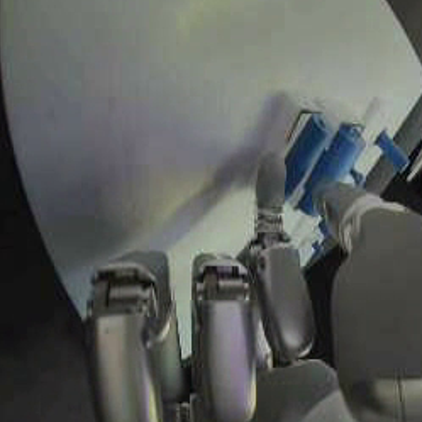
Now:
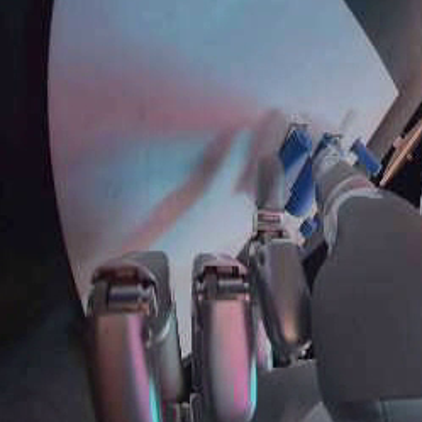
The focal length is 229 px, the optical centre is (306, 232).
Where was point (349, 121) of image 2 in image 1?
[374, 110]
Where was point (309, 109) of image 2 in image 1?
[326, 95]
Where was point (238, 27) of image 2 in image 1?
[229, 2]
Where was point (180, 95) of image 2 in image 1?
[164, 85]
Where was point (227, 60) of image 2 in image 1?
[220, 41]
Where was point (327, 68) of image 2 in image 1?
[347, 51]
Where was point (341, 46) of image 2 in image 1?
[363, 26]
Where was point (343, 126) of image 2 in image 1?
[366, 115]
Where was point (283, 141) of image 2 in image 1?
[294, 130]
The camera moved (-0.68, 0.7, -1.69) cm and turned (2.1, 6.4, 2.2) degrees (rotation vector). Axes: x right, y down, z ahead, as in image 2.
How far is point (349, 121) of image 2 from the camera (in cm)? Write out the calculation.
In image 1: (374, 110)
Lens distortion: too large to triangulate
Depth by eye ≈ 22.4 cm
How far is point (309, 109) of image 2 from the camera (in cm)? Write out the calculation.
In image 1: (326, 95)
Lens distortion: too large to triangulate
Depth by eye ≈ 15.0 cm
